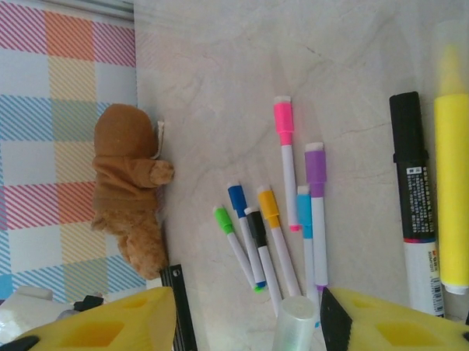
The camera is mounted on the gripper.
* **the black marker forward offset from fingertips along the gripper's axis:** 8 cm
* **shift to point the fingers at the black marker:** 9 cm right / 0 cm up
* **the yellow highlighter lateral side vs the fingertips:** right
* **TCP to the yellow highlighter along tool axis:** 7 cm
